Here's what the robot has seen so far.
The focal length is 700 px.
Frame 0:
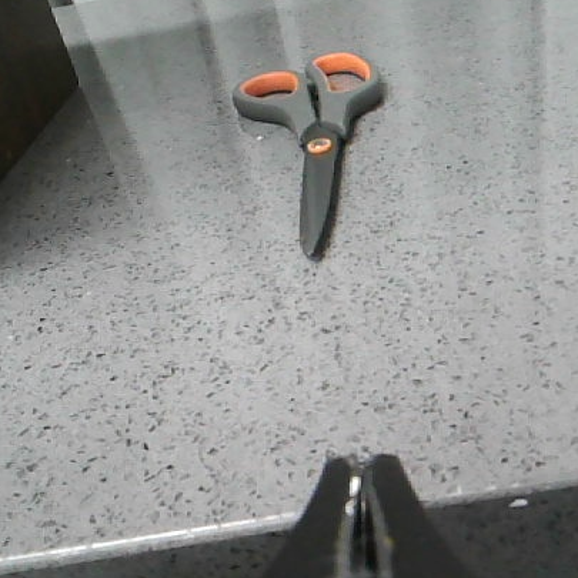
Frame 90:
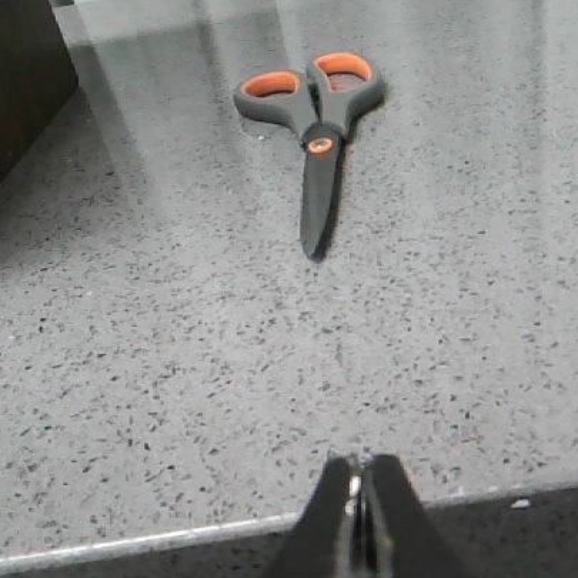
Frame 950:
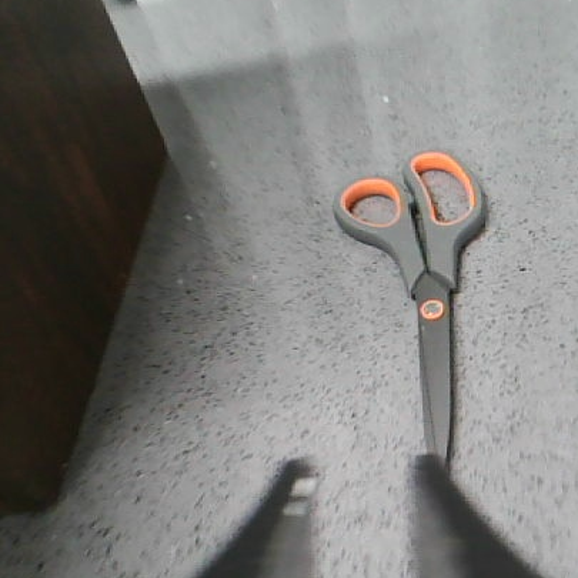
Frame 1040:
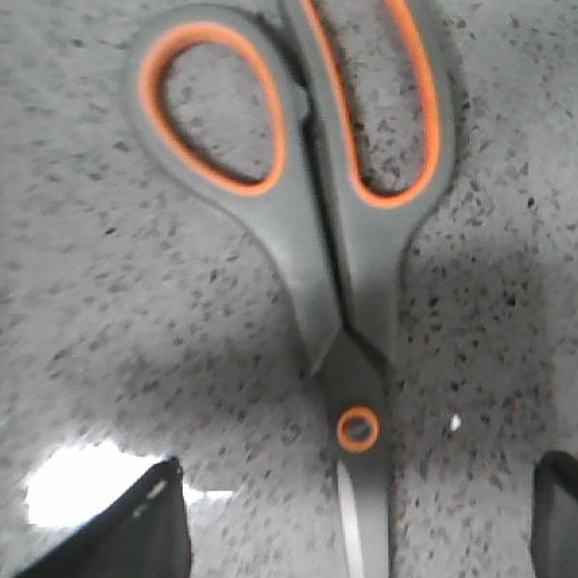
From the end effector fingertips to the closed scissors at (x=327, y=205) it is 0.08 m.
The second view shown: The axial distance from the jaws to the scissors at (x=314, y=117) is 0.25 m.
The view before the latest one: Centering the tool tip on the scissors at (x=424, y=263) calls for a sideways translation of 0.03 m right.
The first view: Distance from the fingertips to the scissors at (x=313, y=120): 0.26 m.
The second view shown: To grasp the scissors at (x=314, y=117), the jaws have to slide left.
